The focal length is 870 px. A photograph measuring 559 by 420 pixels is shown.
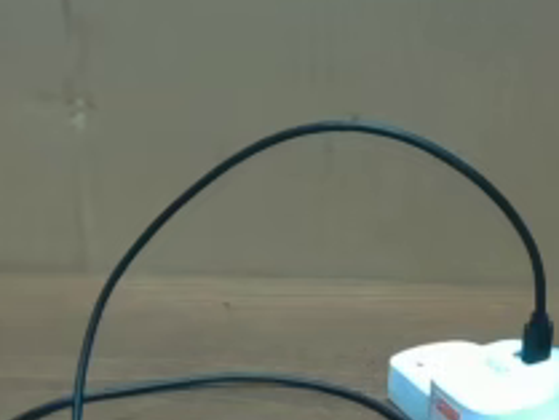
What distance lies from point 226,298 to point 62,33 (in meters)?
0.210

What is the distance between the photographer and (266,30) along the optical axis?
590 mm

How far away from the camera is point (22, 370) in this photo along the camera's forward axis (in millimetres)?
505

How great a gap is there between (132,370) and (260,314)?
0.107m

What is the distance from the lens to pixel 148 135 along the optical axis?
61.6 cm

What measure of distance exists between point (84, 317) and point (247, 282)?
0.121 metres

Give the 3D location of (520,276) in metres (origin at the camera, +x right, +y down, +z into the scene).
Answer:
(0.174, 0.049, 0.630)

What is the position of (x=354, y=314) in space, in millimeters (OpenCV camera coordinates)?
(50, 70, 580)

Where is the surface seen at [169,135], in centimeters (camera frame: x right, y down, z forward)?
(-7.6, -5.1, 61.5)

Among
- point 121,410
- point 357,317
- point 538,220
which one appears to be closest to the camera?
point 121,410

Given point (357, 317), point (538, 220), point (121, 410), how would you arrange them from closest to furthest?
point (121, 410) < point (357, 317) < point (538, 220)

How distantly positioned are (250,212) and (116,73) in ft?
0.436

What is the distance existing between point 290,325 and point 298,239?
89 mm

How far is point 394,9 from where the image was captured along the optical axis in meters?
0.580

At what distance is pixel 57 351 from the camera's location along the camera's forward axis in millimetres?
527

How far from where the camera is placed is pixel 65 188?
631 millimetres

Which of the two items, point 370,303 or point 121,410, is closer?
point 121,410

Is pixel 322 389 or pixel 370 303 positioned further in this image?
pixel 370 303

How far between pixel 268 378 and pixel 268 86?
0.208m

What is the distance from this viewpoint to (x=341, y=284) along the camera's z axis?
2.047 feet

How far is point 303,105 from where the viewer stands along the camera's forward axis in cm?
60.3

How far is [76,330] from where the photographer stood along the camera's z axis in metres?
0.555

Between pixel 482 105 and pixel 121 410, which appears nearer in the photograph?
pixel 121 410
